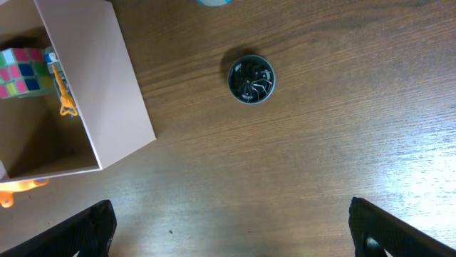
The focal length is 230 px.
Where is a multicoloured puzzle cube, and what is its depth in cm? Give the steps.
Position in the image: (26, 79)
Edge pixels: (27, 48), (27, 96)
Span in pixels = 96 - 48 = 48 px
Actual span ~ 6.5 cm
Distance from the camera = focal length * actual span / span in pixels = 230 * 6.5 / 48 = 31.1 cm
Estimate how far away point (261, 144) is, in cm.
29.5
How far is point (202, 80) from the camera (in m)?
0.293
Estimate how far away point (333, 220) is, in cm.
29.6
